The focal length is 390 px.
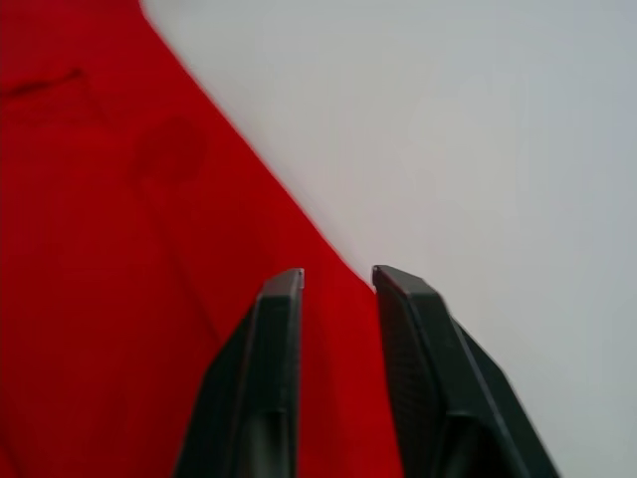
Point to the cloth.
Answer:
(119,250)

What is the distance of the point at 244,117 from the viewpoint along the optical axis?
0.23 m

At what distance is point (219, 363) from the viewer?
6.7 centimetres

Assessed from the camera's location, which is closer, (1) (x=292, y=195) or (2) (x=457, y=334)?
(2) (x=457, y=334)

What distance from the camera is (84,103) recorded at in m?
0.23

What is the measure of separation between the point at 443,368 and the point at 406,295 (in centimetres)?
1.6

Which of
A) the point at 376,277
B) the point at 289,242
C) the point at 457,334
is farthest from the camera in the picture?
the point at 289,242

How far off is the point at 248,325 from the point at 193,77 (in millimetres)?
217

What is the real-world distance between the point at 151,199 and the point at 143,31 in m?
0.14

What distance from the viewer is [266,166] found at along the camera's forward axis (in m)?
0.20

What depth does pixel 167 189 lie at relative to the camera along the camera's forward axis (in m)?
0.19

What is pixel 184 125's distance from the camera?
0.21 m

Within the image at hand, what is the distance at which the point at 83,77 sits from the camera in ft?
0.76

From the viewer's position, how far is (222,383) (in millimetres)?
63

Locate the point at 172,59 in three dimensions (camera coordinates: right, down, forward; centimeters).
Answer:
(-9.2, -11.1, 24.3)

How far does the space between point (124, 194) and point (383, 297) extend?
157 millimetres

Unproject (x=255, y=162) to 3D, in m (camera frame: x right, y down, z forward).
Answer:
(-0.033, -0.038, 0.203)

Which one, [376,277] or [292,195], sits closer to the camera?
[376,277]
